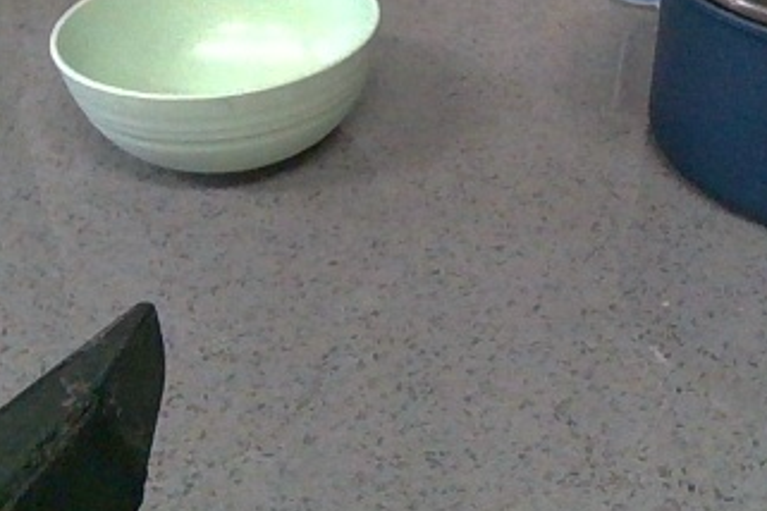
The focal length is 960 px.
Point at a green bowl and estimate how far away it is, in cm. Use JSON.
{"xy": [221, 63], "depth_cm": 45.1}
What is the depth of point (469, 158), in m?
0.408
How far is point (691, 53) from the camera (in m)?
0.367
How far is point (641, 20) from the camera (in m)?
0.525
